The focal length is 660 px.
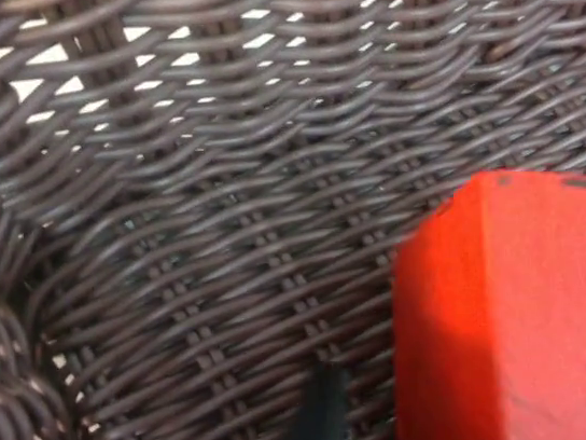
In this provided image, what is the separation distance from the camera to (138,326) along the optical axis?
136 millimetres

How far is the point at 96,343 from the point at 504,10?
0.383 ft

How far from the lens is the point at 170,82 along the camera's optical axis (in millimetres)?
130

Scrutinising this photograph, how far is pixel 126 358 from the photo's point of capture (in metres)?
0.14

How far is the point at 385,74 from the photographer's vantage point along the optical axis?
0.500 ft

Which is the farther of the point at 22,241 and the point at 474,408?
the point at 22,241

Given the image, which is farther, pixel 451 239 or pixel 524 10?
pixel 524 10

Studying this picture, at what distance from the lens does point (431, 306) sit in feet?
0.38

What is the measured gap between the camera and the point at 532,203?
0.10m

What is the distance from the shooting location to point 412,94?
0.521 feet

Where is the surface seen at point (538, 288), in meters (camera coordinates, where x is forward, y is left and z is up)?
(0.096, -0.036, -0.010)

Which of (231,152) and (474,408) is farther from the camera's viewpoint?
(231,152)

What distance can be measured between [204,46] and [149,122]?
2.0cm

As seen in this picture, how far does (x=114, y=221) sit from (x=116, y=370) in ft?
0.10

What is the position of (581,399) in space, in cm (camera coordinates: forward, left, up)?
(9.1, -4.0, -2.5)

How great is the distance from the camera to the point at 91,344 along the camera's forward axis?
13.4 cm

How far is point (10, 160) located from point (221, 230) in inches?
1.74

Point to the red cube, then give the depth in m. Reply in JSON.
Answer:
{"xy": [525, 322], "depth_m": 0.094}
